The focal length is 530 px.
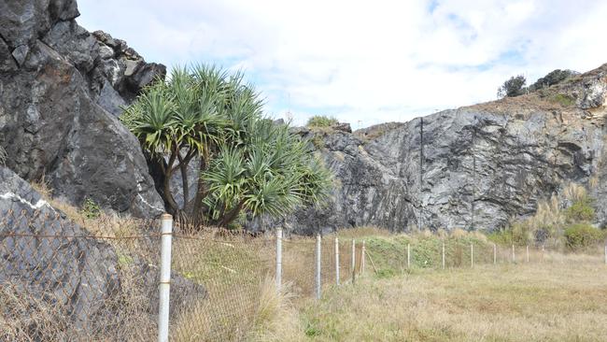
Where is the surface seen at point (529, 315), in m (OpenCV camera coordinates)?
(3.98, 2.54, 9.38)

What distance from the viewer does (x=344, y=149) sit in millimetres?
32750

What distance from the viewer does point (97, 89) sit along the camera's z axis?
14.7 m

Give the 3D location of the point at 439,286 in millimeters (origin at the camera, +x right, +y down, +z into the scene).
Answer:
(3569, 3029, 14008)

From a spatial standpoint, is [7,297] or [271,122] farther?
[271,122]

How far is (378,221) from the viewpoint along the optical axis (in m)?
31.5

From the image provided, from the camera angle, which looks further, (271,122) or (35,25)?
(271,122)

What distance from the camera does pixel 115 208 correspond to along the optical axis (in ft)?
39.4

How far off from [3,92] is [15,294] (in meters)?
6.77

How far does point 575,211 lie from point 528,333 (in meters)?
33.4

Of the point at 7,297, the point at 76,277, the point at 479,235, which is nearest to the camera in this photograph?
the point at 7,297

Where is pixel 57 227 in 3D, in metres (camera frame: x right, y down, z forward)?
(-2.36, 0.54, 5.12)

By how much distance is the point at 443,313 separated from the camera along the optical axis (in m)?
9.00

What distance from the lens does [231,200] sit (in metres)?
15.2

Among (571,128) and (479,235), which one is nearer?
(479,235)

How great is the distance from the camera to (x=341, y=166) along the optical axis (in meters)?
31.8

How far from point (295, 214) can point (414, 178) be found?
14299 millimetres

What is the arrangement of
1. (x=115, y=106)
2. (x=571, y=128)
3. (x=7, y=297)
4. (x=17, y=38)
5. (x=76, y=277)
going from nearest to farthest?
(x=7, y=297) < (x=76, y=277) < (x=17, y=38) < (x=115, y=106) < (x=571, y=128)

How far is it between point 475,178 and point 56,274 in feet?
122

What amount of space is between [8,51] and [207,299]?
6.29m

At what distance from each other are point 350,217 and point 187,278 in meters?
24.8

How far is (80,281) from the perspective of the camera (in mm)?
4617

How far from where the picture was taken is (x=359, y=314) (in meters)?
8.66
